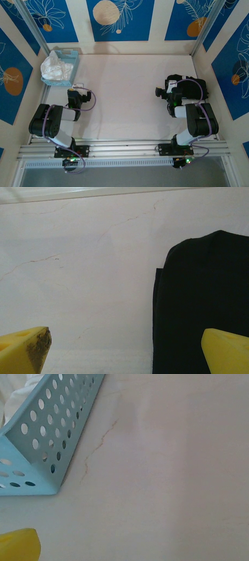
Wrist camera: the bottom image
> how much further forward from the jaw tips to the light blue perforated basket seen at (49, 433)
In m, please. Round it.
0.10
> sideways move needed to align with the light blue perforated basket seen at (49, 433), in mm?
left by 79
